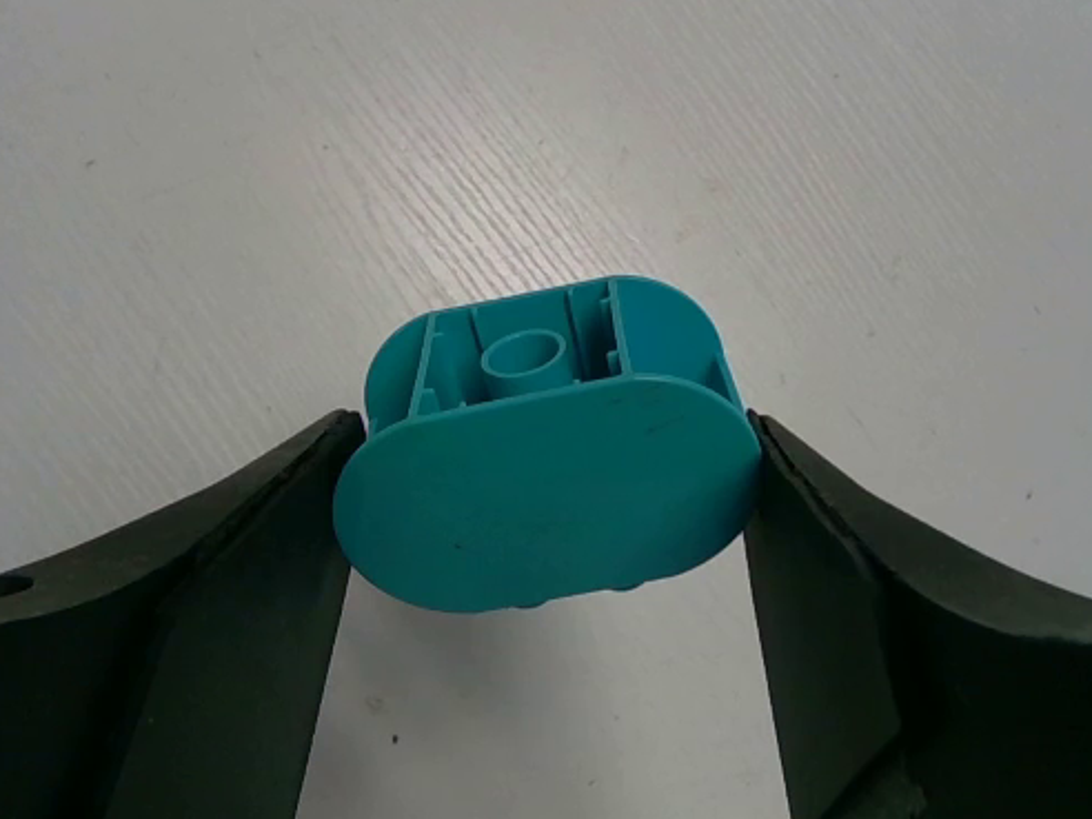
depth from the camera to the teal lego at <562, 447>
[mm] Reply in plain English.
Measured from the camera, the teal lego at <562, 447> is 120 mm away.

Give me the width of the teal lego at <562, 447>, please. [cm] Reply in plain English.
The physical width of the teal lego at <562, 447> comes out to 5.7 cm.

